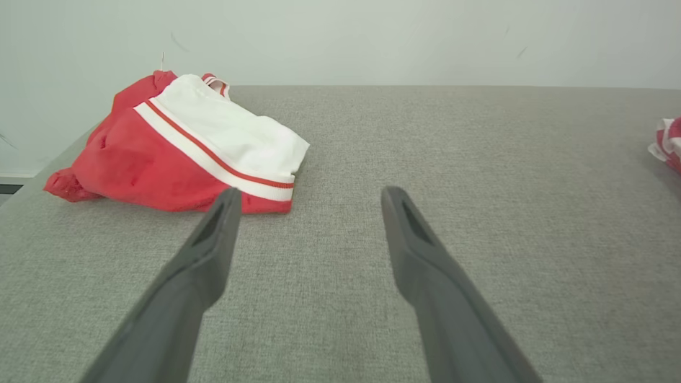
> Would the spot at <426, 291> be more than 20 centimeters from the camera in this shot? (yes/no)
No
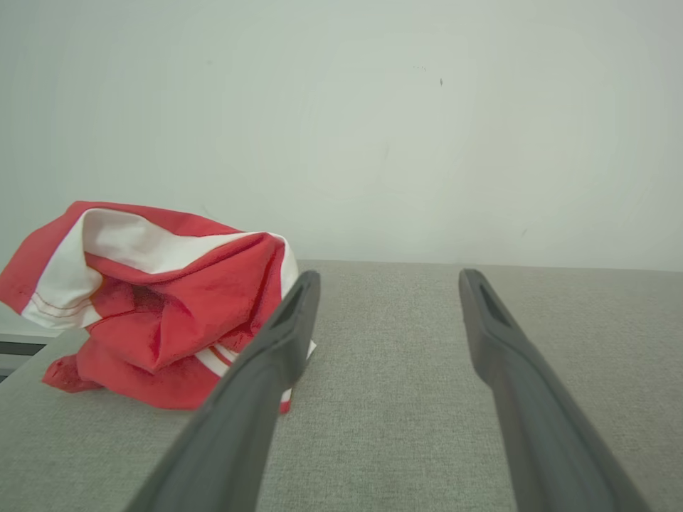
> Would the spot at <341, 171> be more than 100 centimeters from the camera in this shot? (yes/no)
No
